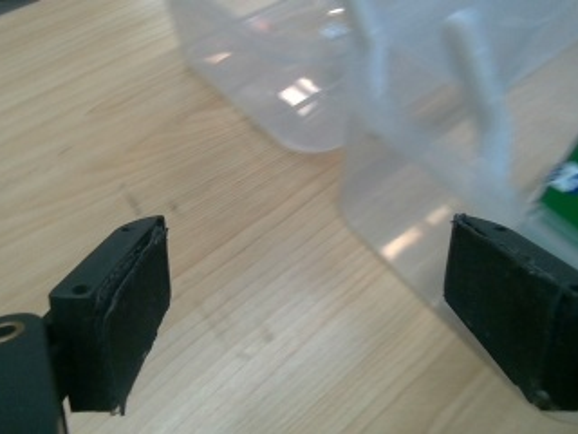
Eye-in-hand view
Q1. How far away from the viewer does point (x=161, y=194) sit? I need it in centimetres. Round it. Digits only.
A1. 25

Q2. How far away from the viewer does point (x=71, y=185) sit? I need it in centimetres. Round it. Digits only.
A2. 25

Q3. How far away from the viewer does point (x=82, y=17) sit? I need it in centimetres. Round it. Digits only.
A3. 35

